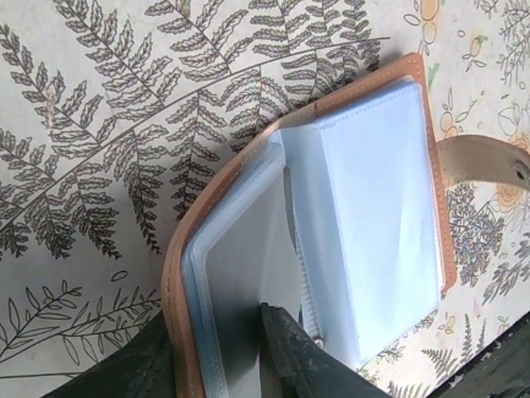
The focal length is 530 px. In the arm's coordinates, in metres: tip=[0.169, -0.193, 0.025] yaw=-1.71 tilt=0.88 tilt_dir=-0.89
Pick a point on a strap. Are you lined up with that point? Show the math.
Strap: at (476, 157)
Where the gripper would land if it went straight down: (225, 318)
Gap right in the image ≈ 0.138 m
Gap up in the image ≈ 0.038 m
Image right, in the arm's axes = (cos(yaw), sin(yaw)) = (cos(-1.71), sin(-1.71)) = (-0.139, -0.990)
Image up, in the arm's axes = (-sin(yaw), cos(yaw)) = (0.990, -0.139)
Move = gap right · image right + gap up · image up = 0.138 · (-0.139, -0.990) + 0.038 · (0.990, -0.139) = (0.018, -0.142) m
Target = tip + move = (0.169, -0.193) + (0.018, -0.142) = (0.187, -0.335) m
Length of the move = √(0.018² + (-0.142)²) = 0.143 m
Lined up (within 0.02 m)? 0.143 ≥ 0.02, so no
